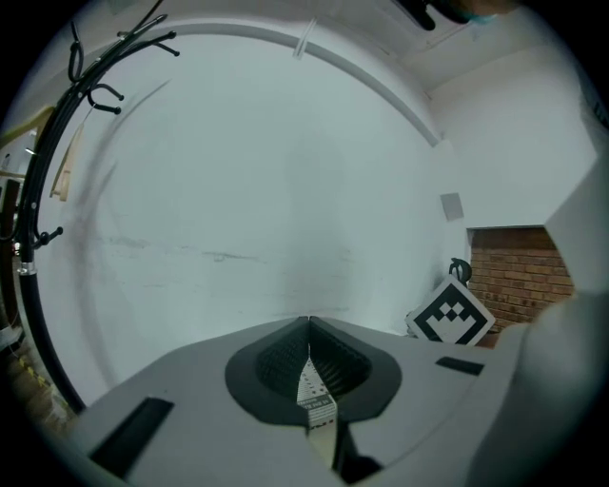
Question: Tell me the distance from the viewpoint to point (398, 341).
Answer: around 2.3 inches

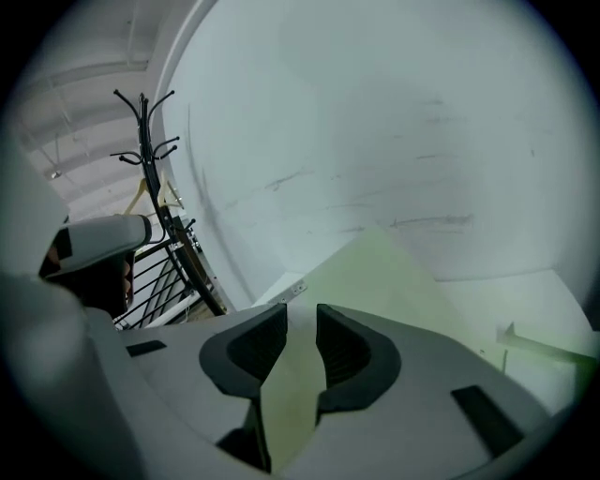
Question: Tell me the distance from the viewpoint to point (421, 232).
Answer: around 9.0 inches

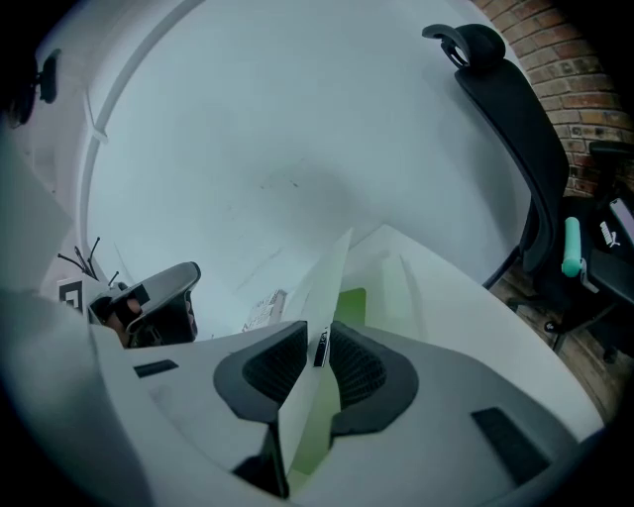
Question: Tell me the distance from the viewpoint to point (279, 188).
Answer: around 15.6 inches

